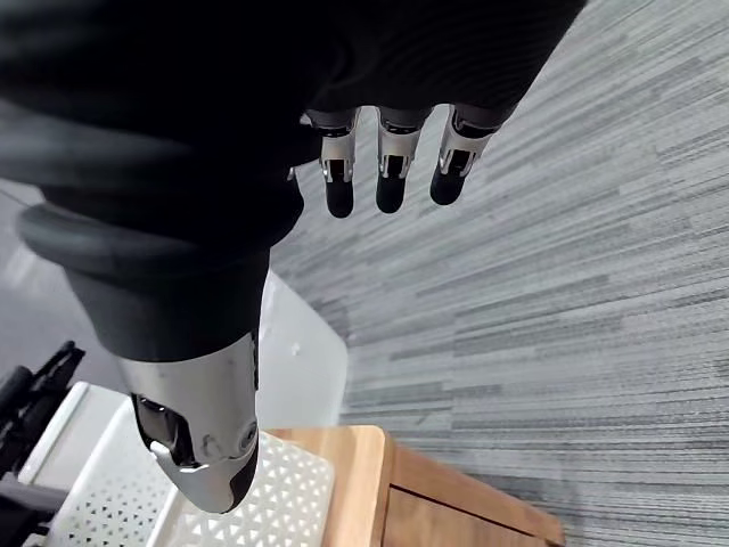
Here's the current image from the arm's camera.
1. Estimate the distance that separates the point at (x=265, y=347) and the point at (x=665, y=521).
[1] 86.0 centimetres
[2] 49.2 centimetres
[1] 86.0 centimetres
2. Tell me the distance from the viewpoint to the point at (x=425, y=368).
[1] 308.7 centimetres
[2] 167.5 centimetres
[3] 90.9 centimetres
[3] 90.9 centimetres
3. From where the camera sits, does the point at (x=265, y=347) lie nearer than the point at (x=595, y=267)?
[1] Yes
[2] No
[2] No
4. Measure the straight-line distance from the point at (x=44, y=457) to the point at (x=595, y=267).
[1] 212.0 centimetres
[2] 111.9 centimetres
[2] 111.9 centimetres
